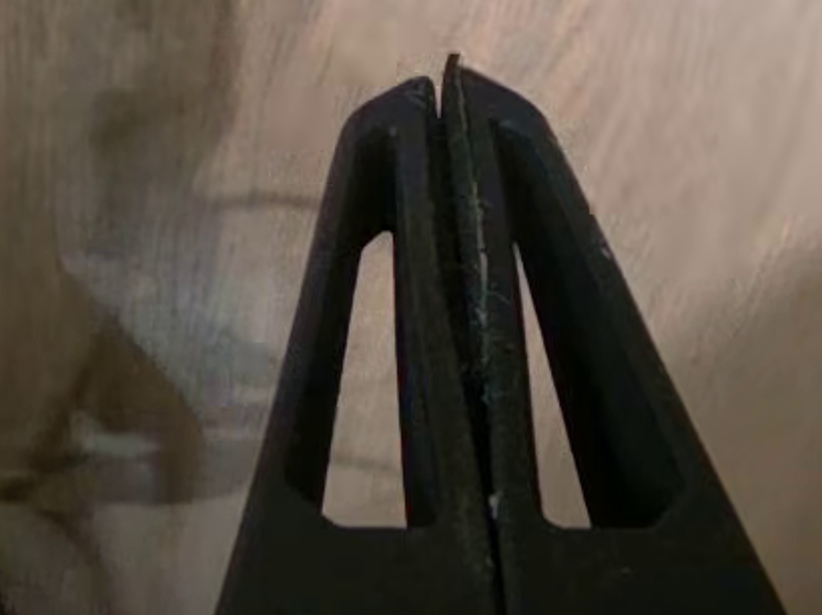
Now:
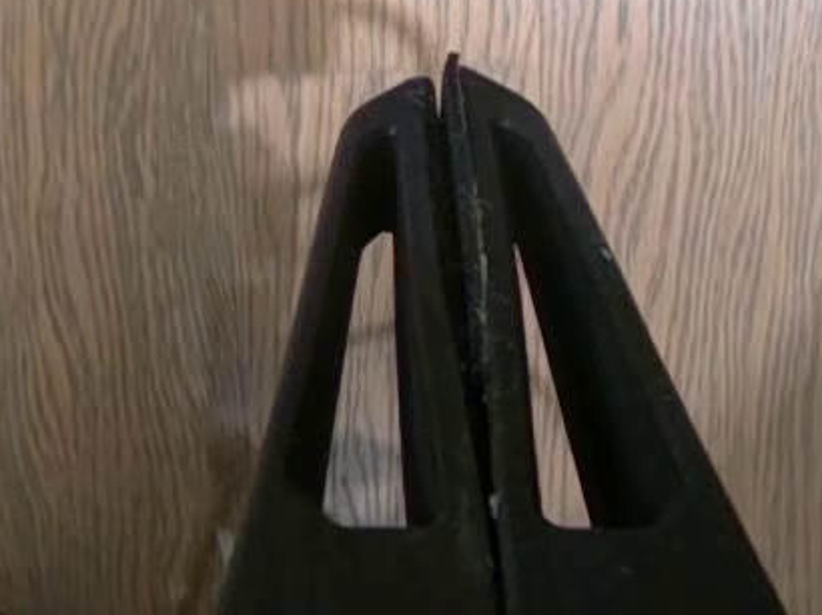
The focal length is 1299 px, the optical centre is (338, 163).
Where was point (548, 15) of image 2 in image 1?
out of view
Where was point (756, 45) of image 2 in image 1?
[738, 8]
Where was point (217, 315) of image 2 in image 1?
[108, 195]
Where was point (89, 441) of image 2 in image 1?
out of view
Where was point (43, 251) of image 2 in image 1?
out of view
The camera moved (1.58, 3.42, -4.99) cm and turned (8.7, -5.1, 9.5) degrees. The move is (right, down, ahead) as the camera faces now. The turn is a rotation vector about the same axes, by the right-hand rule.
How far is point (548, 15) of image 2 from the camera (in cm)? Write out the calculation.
Same point in image 1: out of view, so can't triangulate
Depth by eye ≈ 50.7 cm
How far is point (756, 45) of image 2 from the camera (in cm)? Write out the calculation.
Same point in image 1: (738, 8)
Lens distortion: small
Corrected for the turn = (738, 8) rotated by (-8.7, 5.1, -9.5) degrees = (847, 129)
Parallax in x = 847 − 756 = 91 px
Pixels from centre = 847 − 338 = 509 px
Depth = (focal length × move right − pixels from centre × move ahead) ÷ parallax = (1299 × 1.58 − 509 × (-4.99)) ÷ 91 = (2052.42 − (-2539.91)) ÷ 91 = 4592.33 ÷ 91 = 50.5 cm
